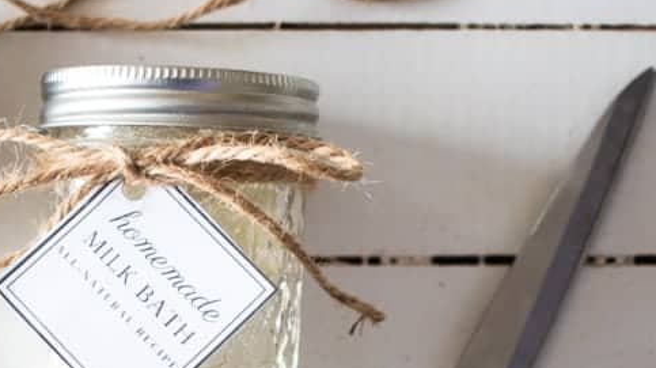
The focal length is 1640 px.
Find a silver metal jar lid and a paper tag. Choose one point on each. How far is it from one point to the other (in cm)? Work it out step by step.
Silver metal jar lid: at (177, 98), depth ≈ 39.9 cm
Paper tag: at (135, 293), depth ≈ 40.0 cm
Difference in the image plane ≈ 4.9 cm
Depth difference = 40.0 − 39.9 = 0.1 cm
Total distance = √(difference in the image plane² + depth difference²) = √(4.9² + 0.1²) = 4.9 cm
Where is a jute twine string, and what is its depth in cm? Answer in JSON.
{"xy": [147, 171], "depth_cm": 38.7}
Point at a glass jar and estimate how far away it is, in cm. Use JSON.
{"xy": [262, 351], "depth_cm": 42.7}
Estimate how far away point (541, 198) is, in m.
0.461
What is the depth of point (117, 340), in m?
0.402
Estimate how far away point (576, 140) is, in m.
0.461
